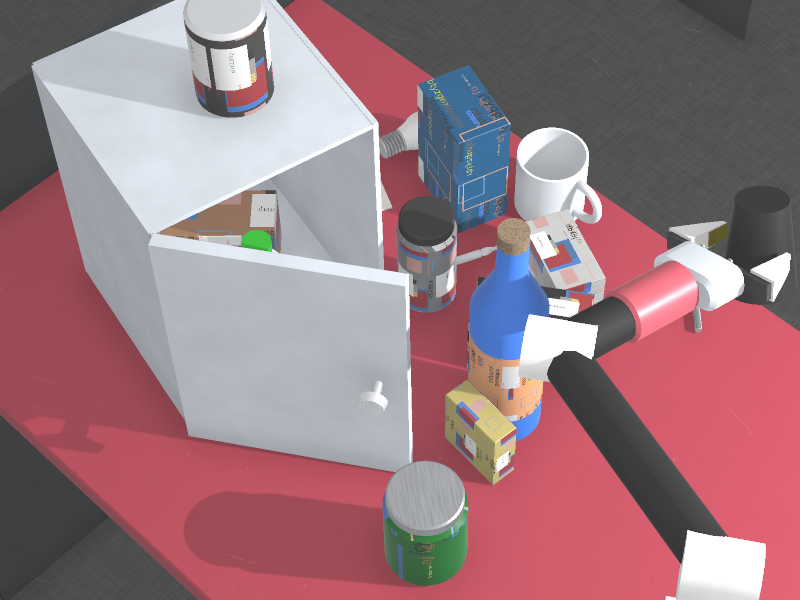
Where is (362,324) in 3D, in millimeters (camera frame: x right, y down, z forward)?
(-34, 22, 1600)

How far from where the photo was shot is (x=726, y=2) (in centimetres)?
312.6

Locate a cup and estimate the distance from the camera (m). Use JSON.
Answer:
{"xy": [762, 236], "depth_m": 1.591}

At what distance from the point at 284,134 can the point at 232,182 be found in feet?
0.24

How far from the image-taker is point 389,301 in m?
1.56

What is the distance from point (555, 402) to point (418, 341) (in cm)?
16.2

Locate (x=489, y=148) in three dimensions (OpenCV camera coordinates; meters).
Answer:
(0.095, -0.161, 1.890)

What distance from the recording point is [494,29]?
125.49 inches

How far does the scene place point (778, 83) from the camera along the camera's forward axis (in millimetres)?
3098

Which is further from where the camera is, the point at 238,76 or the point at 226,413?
the point at 226,413

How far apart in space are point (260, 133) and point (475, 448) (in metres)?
0.39

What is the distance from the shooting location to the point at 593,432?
1.44 meters

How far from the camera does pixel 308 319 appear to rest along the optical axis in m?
1.61

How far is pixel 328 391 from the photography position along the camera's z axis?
67.04 inches

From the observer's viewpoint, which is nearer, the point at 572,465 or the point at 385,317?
the point at 385,317

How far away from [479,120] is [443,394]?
0.29 meters

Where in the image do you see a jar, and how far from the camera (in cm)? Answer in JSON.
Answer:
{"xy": [428, 252], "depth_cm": 182.7}

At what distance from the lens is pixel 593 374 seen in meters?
1.46

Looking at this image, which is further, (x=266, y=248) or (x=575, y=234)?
(x=575, y=234)
